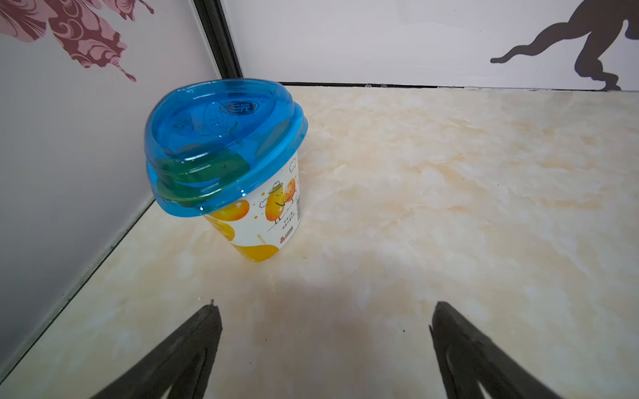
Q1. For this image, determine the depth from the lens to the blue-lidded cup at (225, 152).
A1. 113mm

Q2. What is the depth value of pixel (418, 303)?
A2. 160mm

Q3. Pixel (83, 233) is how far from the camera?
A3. 237mm

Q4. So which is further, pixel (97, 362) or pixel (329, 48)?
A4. pixel (329, 48)

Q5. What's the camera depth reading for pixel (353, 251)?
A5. 188mm

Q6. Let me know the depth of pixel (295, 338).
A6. 150mm

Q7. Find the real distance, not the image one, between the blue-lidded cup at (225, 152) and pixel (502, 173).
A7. 270mm

